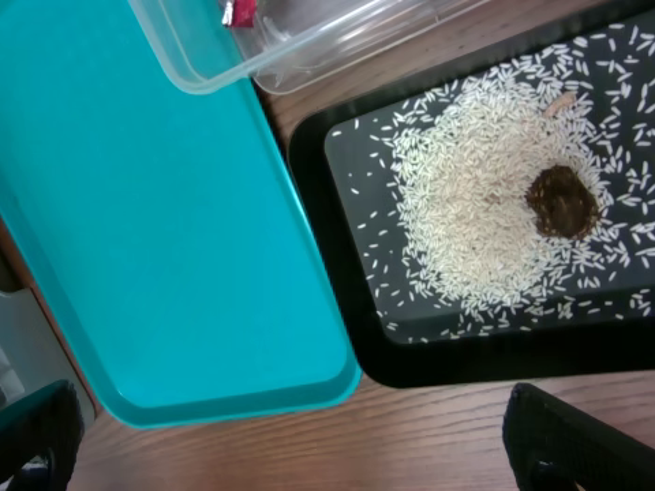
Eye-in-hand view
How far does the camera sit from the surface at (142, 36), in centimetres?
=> Roughly 31.4cm from the viewpoint.
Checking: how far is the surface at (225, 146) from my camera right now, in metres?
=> It's about 0.323m away.
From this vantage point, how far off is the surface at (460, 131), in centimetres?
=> 27.1cm or so.
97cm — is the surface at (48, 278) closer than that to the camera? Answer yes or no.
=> Yes.
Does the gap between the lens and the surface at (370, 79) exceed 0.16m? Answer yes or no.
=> Yes.
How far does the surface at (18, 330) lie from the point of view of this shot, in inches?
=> I'd say 16.9in.
